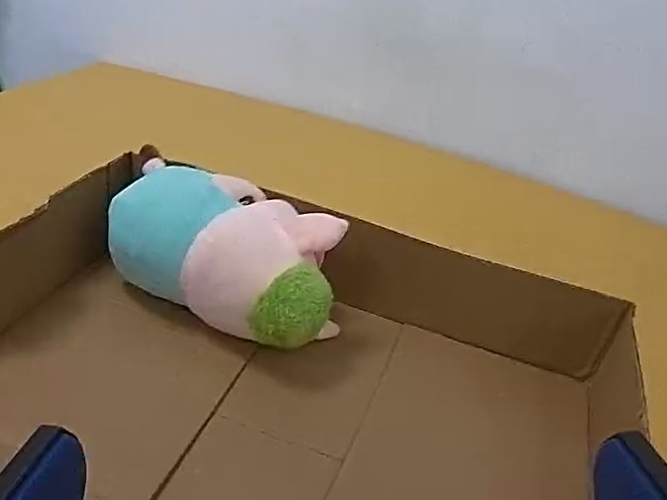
- Once the photo is flipped top to bottom, which side of the frame holds the plush toy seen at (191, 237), left or right?
- Left.
- For the shortest reach from an image edge to the plush toy, should the arm enter from the left or right edge?
- Left.
